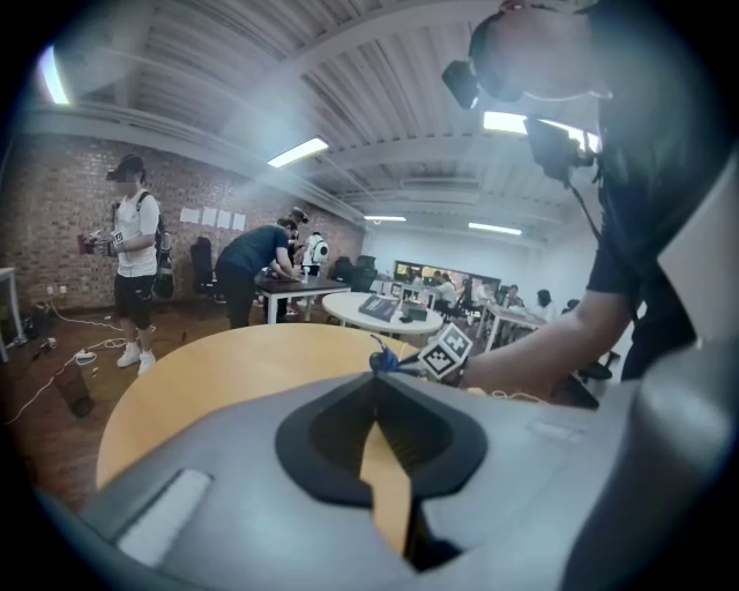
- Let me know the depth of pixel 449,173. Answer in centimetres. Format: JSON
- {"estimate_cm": 257.3}
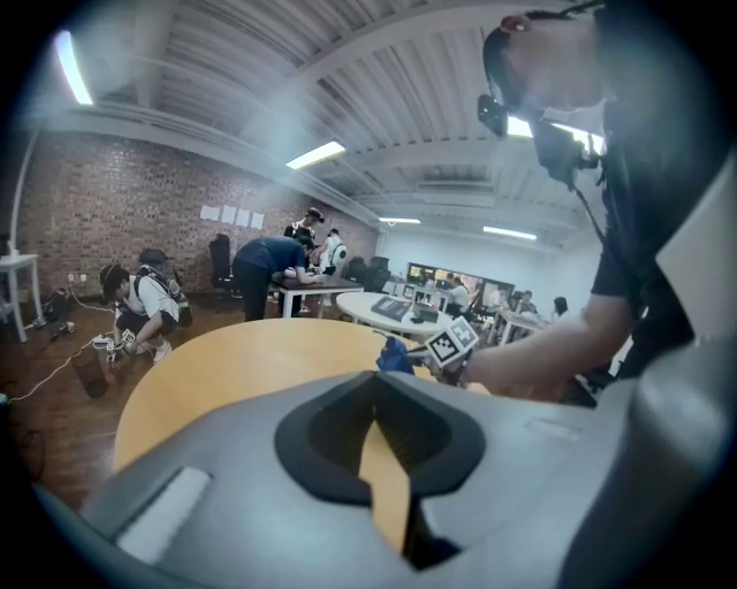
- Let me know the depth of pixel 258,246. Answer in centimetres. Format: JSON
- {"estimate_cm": 121.1}
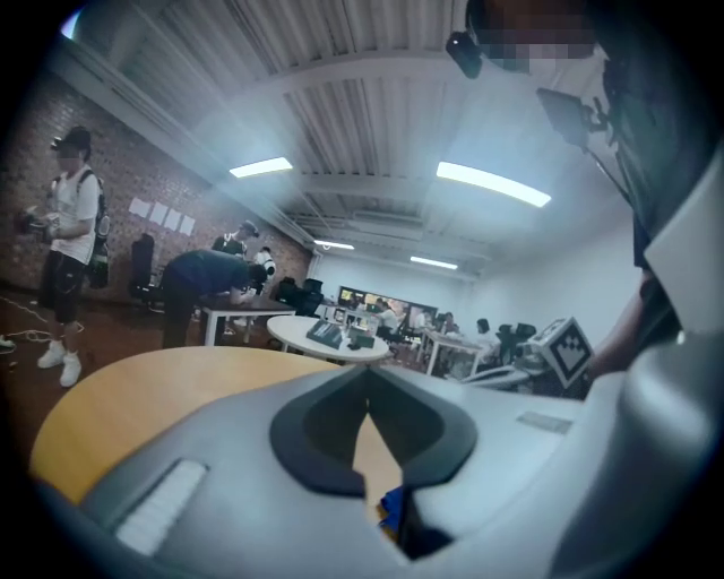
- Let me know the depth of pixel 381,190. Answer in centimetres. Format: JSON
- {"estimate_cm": 230.8}
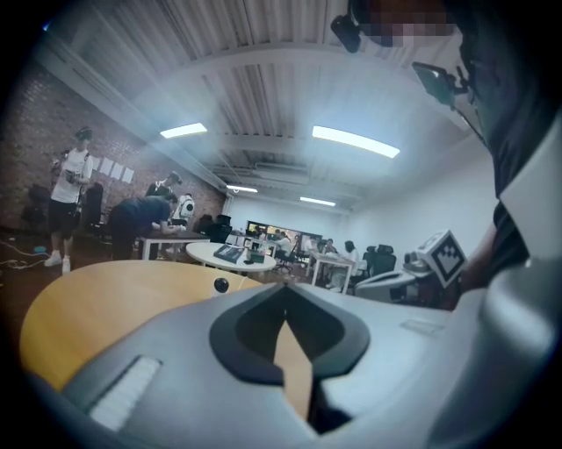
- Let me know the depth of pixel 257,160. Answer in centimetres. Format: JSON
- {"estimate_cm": 351.7}
